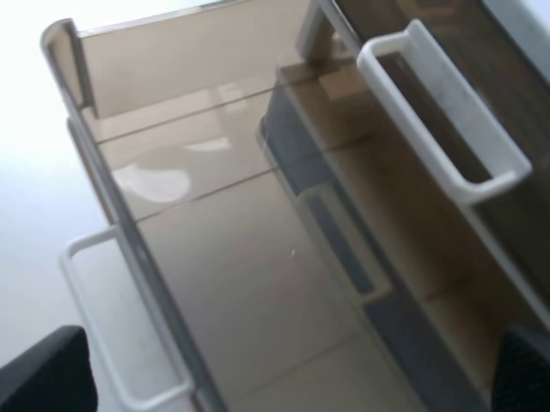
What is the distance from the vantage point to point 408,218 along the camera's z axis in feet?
1.265

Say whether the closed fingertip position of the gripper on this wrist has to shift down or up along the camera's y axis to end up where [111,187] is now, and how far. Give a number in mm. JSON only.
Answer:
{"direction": "up", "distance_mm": 40}

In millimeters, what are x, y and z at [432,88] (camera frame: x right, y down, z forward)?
(83, -63, 280)

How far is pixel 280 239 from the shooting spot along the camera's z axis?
39.3 centimetres

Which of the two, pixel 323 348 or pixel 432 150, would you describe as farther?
pixel 323 348

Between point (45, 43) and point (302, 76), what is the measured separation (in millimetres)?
200

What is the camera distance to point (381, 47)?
27.7 cm

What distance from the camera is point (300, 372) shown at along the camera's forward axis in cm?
35.4

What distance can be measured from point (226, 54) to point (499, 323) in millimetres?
270

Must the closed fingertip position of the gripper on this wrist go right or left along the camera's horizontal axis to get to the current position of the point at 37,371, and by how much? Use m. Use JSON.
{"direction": "left", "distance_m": 0.045}

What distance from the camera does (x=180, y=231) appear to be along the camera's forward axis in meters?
0.373

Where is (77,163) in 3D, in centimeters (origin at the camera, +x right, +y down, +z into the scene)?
(-16.8, -3.7, 44.4)

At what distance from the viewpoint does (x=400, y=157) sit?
40.1 cm

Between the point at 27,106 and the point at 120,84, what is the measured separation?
15.3 cm

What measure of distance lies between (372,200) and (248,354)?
0.472 ft

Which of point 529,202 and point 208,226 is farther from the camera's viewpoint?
point 208,226

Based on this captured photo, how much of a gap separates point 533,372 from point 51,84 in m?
0.466

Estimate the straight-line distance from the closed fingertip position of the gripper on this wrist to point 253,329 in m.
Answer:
0.247

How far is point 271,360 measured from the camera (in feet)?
1.159

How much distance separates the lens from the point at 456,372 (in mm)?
359

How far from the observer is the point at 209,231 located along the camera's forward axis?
380mm

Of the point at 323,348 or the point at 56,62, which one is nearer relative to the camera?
the point at 56,62

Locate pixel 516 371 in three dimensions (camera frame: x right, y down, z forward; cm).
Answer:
(4.4, 3.0, 9.6)

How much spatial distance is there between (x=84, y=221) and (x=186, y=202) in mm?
102

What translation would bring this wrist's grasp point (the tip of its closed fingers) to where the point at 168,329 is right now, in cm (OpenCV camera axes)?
(-5.8, 3.3, 14.8)
